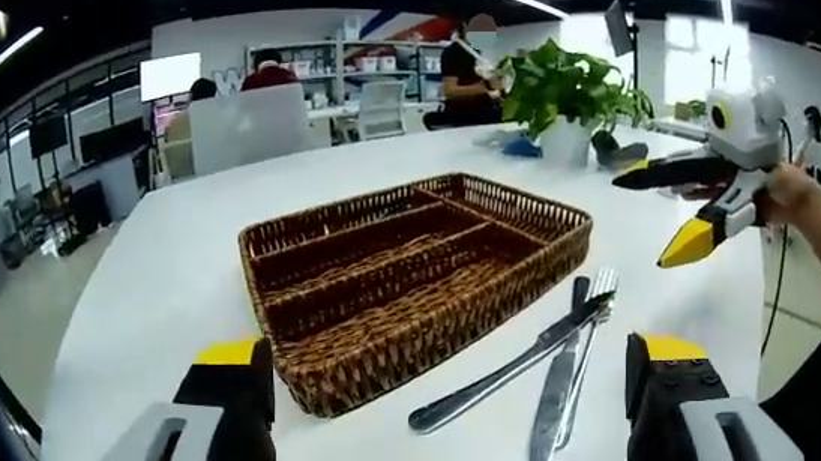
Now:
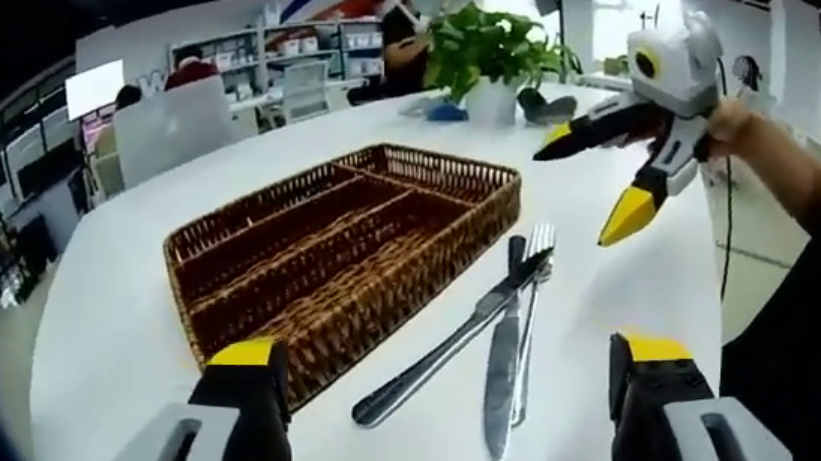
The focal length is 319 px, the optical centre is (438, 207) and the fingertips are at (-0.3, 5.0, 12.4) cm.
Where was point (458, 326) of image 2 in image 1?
[519, 353]
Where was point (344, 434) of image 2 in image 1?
[399, 438]
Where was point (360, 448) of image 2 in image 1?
[413, 452]
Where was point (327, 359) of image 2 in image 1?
[394, 367]
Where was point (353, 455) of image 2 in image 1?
[405, 459]
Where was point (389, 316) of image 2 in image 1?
[458, 336]
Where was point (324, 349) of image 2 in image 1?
[396, 357]
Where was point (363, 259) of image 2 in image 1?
[437, 280]
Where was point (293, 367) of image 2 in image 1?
[364, 369]
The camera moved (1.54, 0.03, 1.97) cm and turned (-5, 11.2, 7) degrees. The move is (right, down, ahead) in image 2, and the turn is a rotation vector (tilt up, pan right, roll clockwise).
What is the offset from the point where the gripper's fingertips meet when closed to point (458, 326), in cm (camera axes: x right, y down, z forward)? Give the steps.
Match in image 1: (519, 353)
Lens distortion: too large to triangulate
Depth ≈ 22.5 cm
Right of the camera ≈ 1.5 cm
Down from the camera ≈ 8.9 cm
From the fingertips = (right, down, depth) - fingertips = (1.5, 8.9, 22.5) - (-0.3, 5.0, 12.4) = (1.8, 3.9, 10.1) cm
Between the fingers? no
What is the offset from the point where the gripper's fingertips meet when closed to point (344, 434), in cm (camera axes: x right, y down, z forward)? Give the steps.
Match in image 1: (399, 438)
Lens distortion: too large to triangulate
Depth ≈ 14.5 cm
Right of the camera ≈ -5.5 cm
Down from the camera ≈ 13.3 cm
From the fingertips = (right, down, depth) - fingertips = (-5.5, 13.3, 14.5) - (-0.3, 5.0, 12.4) = (-5.2, 8.3, 2.1) cm
Between the fingers? no
